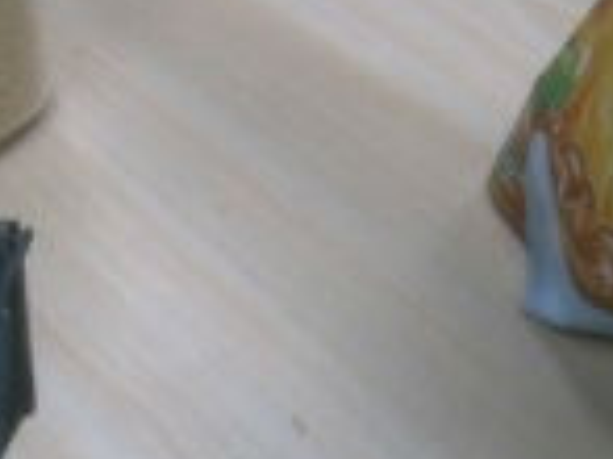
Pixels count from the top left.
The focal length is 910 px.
Query: Identify whichever of the surface at (x=381, y=85) and the surface at (x=81, y=344) lies farther from the camera.
Result: the surface at (x=381, y=85)
Query: Find the real distance, not the image one, between the surface at (x=498, y=160) and the surface at (x=268, y=127).
Result: 6.0 centimetres
Query: Is the surface at (x=498, y=160) nearer than 10 centimetres to the camera or not?
Result: nope
Query: Which is nearer to the camera, would you say: the surface at (x=268, y=127) or the surface at (x=89, y=415)?
Result: the surface at (x=89, y=415)
Query: Could you estimate how far the surface at (x=565, y=381) is from the camera?
Result: 19.5 centimetres
Query: what depth is the surface at (x=248, y=202) at
Result: 22.0 centimetres
